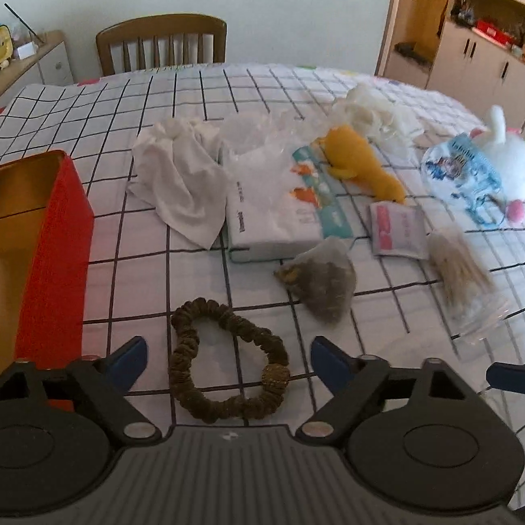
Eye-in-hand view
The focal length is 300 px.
**Which of the yellow soft toy or the dark olive hair scrunchie has the larger y coordinate if y increases downward in the image?**
The dark olive hair scrunchie.

**For the shortest reach from an image edge to the yellow soft toy, should the arm enter from the right or left edge?**
Right.

**If both were identical tools, which would look larger to this wrist camera, the dark olive hair scrunchie or the yellow soft toy?**
The dark olive hair scrunchie.

**If the yellow soft toy and the dark olive hair scrunchie swapped places, would the yellow soft toy look smaller to the camera afterward?**
No.

